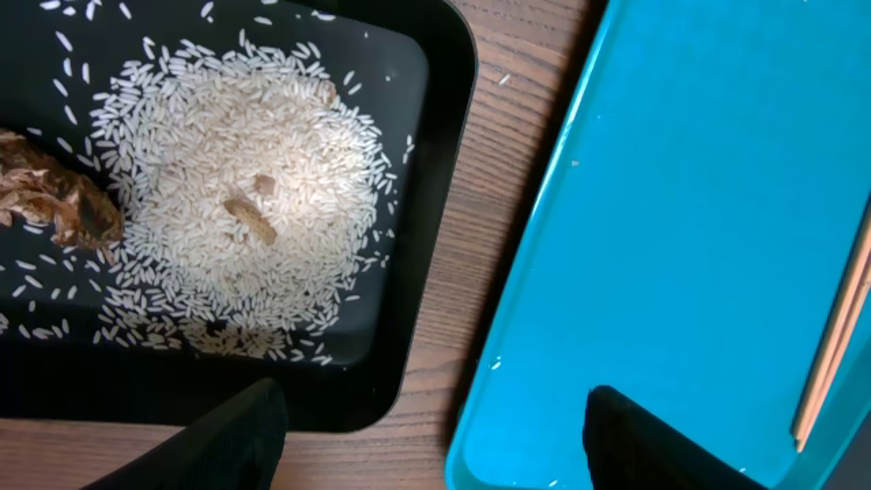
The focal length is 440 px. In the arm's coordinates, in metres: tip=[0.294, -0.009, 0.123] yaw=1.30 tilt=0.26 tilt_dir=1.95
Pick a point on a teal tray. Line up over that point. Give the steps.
Teal tray: at (681, 204)
Where the gripper would land: (380, 237)
Offset right in the picture ≈ 0.170 m
Offset up in the picture ≈ 0.011 m
Picture right, in the arm's axes = (cos(yaw), sin(yaw)) = (cos(1.30), sin(1.30)) = (0.267, 0.964)
Picture up, in the arm's axes = (-sin(yaw), cos(yaw)) = (-0.964, 0.267)
Move = offset right × picture right + offset up × picture up = 0.170 × (0.267, 0.964) + 0.011 × (-0.964, 0.267) = (0.035, 0.167) m
Target = tip + move = (0.294, -0.009) + (0.035, 0.167) = (0.329, 0.158) m
Length of the move = √(0.035² + 0.167²) = 0.171 m
Lined up to begin with (within 0.02 m)? 0.171 ≥ 0.02, so no
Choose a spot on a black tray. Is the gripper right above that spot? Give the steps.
Black tray: at (417, 218)
Where the gripper would land: (380, 237)
Offset right in the picture ≈ 0.016 m
Offset up in the picture ≈ 0.012 m
Picture right, in the arm's axes = (cos(yaw), sin(yaw)) = (cos(1.30), sin(1.30)) = (0.267, 0.964)
Picture up, in the arm's axes = (-sin(yaw), cos(yaw)) = (-0.964, 0.267)
Move = offset right × picture right + offset up × picture up = 0.016 × (0.267, 0.964) + 0.012 × (-0.964, 0.267) = (-0.007, 0.019) m
Target = tip + move = (0.294, -0.009) + (-0.007, 0.019) = (0.287, 0.010) m
Length of the move = √((-0.007)² + 0.019²) = 0.02025 m
Lined up (within 0.02 m)? 0.02025 ≥ 0.02, so no
